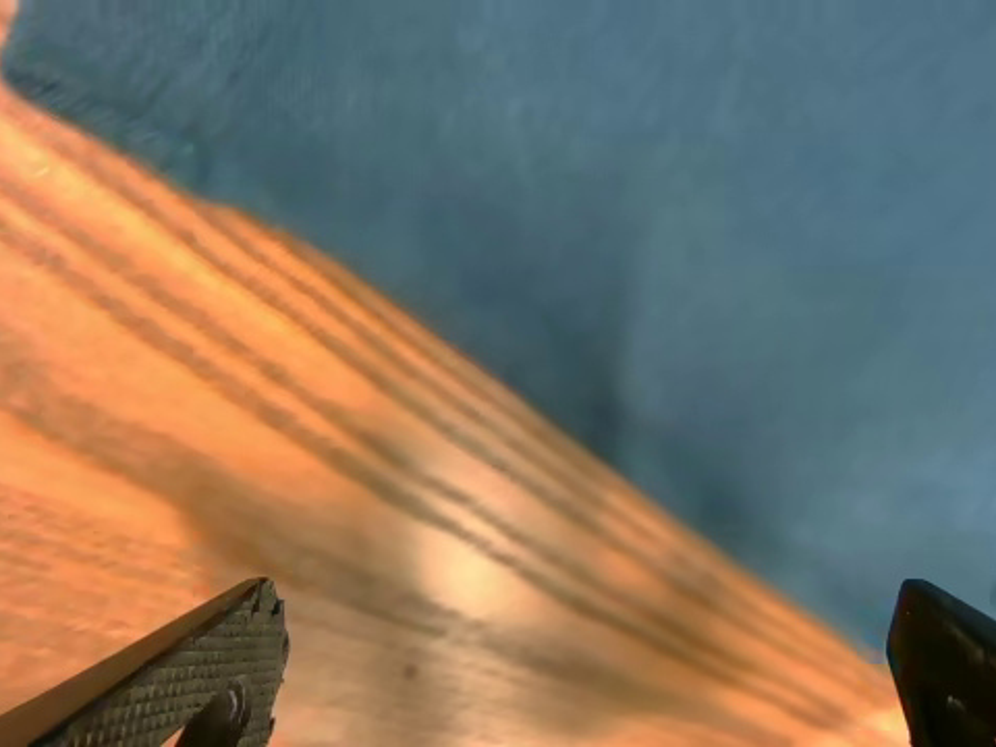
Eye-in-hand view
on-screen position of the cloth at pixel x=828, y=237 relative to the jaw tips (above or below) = above
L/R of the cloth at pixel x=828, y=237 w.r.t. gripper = right
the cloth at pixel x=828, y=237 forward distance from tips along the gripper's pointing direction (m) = 0.102
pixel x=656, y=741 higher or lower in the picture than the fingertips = lower
